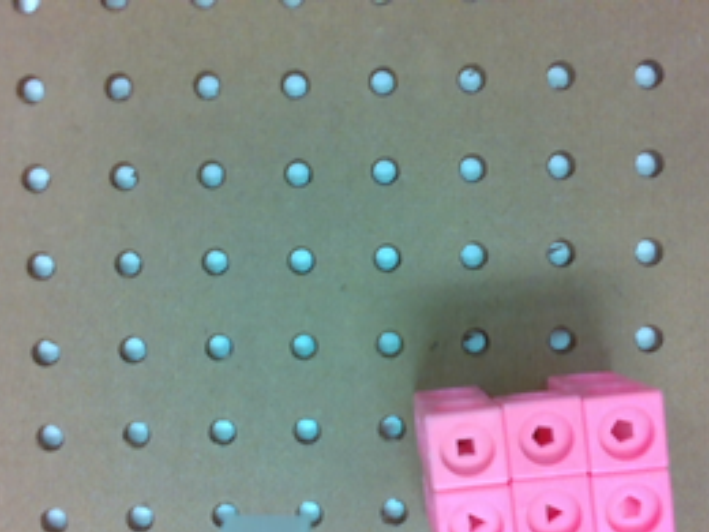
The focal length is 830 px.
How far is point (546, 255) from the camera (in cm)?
24.4
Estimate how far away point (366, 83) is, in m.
0.240
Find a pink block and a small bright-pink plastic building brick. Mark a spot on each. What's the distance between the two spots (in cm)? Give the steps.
Pink block: pixel (631, 500), depth ≈ 21.3 cm
Small bright-pink plastic building brick: pixel (470, 522), depth ≈ 21.3 cm
Gap across the image ≈ 4.1 cm
Depth gap = 21.3 - 21.3 = 0.0 cm
Straight-line distance = sqrt(gap across the image^2 + depth gap^2) = sqrt(4.1^2 + 0.0^2) = 4.1 cm
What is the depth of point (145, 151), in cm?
24.2
